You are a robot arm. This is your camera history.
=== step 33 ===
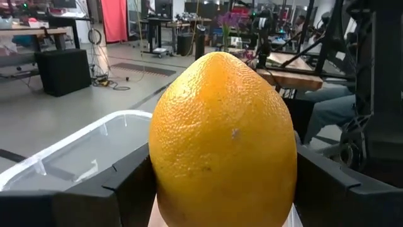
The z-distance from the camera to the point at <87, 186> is 6.1 centimeters.
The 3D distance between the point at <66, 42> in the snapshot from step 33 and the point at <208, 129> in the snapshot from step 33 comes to 397.4 centimeters.
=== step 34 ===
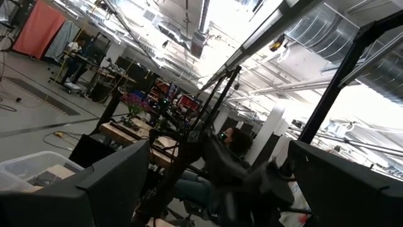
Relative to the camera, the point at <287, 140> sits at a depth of 360.1 centimeters.
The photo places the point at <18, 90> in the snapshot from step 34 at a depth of 341.9 centimeters.
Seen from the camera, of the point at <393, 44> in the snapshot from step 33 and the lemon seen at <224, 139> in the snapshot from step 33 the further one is the point at <393, 44> in the snapshot from step 33.
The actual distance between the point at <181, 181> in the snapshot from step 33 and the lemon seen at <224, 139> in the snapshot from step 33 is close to 2.2 centimeters.
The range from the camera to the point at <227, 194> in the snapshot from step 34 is 36.1 centimeters.
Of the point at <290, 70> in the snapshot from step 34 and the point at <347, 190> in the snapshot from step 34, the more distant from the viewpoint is the point at <290, 70> in the snapshot from step 34.
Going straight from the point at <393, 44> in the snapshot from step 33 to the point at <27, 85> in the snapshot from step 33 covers 384.1 centimeters.
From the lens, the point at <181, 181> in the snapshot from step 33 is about 7.2 centimeters away.
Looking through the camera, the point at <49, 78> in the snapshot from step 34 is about 498.7 centimeters away.
